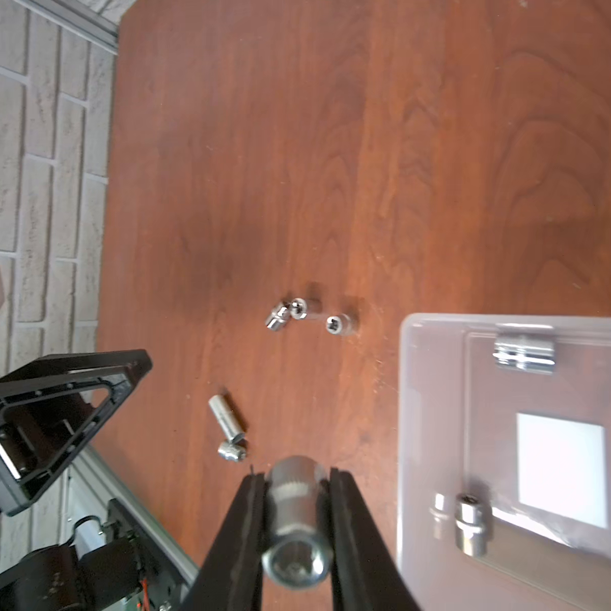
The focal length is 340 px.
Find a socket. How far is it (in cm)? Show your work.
Position in the image: (296, 521)
Edges: (266, 520), (327, 525)
Size in the image = √((327 - 266)² + (525 - 520)²) = 61 px
Real size ≈ 1.4 cm
Distance from the camera = focal length × real size / size in the image = 340 × 1.4 / 61 = 7.8 cm
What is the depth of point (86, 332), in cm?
67.7
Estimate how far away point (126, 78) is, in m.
0.553
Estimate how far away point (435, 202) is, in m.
0.223
